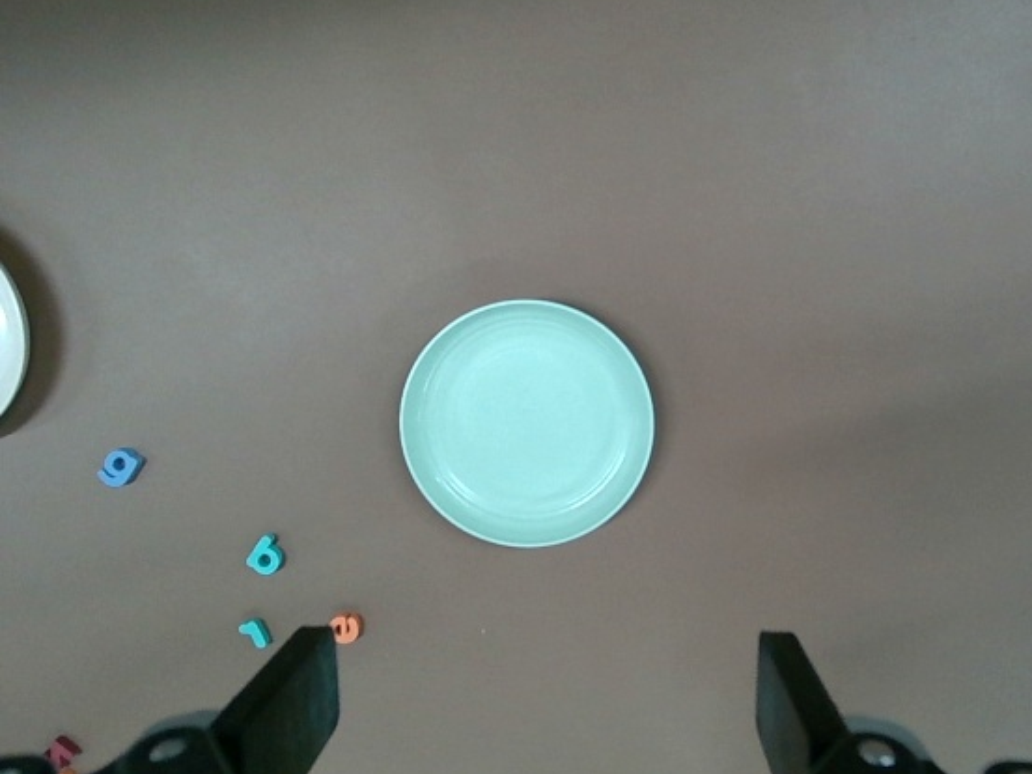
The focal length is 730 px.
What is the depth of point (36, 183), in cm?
55.9
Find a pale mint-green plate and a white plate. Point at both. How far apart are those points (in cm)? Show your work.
Pale mint-green plate: at (525, 418), depth ≈ 58.3 cm
White plate: at (13, 325), depth ≈ 55.5 cm
Gap in the image plane ≈ 40.2 cm
Depth gap = 58.3 - 55.5 = 2.8 cm
Total distance = sqrt(gap in the image plane^2 + depth gap^2) = sqrt(40.2^2 + 2.8^2) = 40.3 cm
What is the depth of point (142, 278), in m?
0.571
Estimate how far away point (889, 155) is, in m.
0.557
